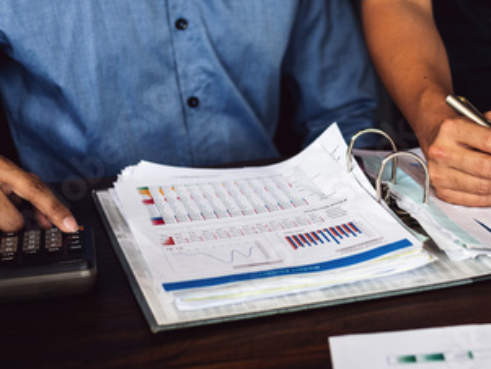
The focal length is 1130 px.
### Between the black calculator and the silver pen at (485, 123), which is further from where the shot was taken? Use a full sentence.
Seen from the camera, of the silver pen at (485, 123) and the black calculator the further one is the silver pen.

### Could you work out the distance between the black calculator at (30, 265) and the silver pen at (485, 123), in millimeters? Use a full sentence.
The distance separating the black calculator at (30, 265) and the silver pen at (485, 123) is roughly 385 mm.

